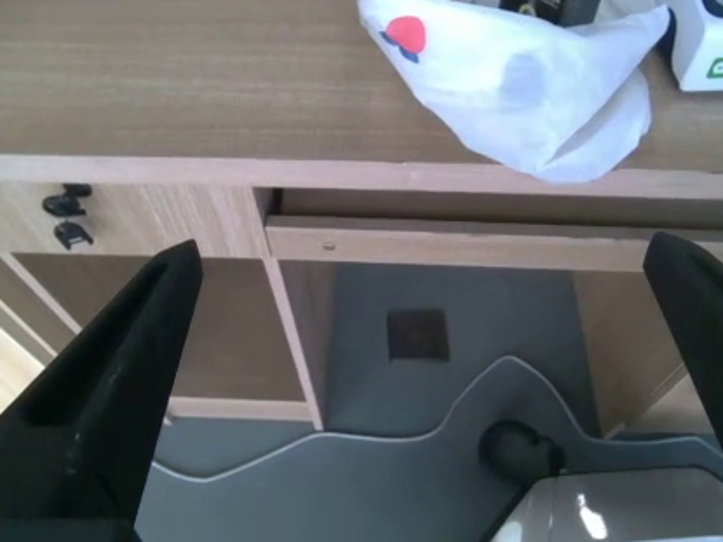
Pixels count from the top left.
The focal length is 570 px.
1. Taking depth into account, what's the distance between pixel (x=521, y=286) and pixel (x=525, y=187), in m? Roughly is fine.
about 0.73m
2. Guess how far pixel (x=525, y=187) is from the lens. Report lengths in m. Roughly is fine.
about 0.40m
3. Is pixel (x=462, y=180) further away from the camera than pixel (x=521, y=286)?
no
